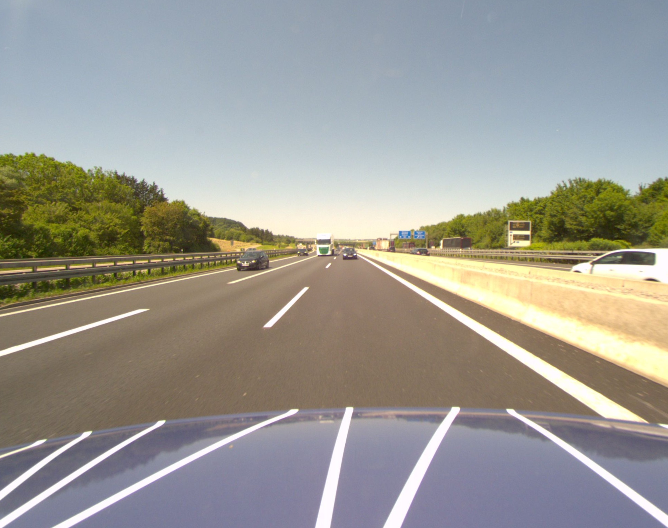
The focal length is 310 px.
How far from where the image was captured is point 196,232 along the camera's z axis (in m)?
61.1

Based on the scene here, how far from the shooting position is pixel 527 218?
7040 centimetres

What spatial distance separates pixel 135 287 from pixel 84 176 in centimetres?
5747

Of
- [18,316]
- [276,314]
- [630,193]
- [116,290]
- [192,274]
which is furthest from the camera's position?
[630,193]

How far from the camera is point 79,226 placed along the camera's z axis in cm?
3549

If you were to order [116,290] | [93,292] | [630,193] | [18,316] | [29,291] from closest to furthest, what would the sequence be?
[18,316] < [29,291] < [93,292] < [116,290] < [630,193]

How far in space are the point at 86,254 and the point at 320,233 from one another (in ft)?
107

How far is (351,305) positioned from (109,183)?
216 ft

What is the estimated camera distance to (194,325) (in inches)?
290

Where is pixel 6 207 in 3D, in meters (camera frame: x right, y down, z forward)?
(-28.53, -4.97, 28.94)

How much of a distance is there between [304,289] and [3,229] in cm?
3173

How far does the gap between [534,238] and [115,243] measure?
77696 mm

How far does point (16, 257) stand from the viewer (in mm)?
28092

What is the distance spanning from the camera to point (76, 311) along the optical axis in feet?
32.1

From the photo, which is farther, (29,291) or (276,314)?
(29,291)

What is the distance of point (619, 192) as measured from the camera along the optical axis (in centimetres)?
4262

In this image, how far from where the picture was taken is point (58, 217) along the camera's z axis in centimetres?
3574

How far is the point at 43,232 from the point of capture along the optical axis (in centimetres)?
3169

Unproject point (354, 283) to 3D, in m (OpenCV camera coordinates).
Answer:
(0.99, 0.86, 14.12)

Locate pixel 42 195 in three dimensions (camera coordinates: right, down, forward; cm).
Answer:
(-4367, -1047, 4936)

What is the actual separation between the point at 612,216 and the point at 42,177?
92.7 metres

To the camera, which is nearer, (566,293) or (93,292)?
(566,293)

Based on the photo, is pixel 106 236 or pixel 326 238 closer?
pixel 106 236
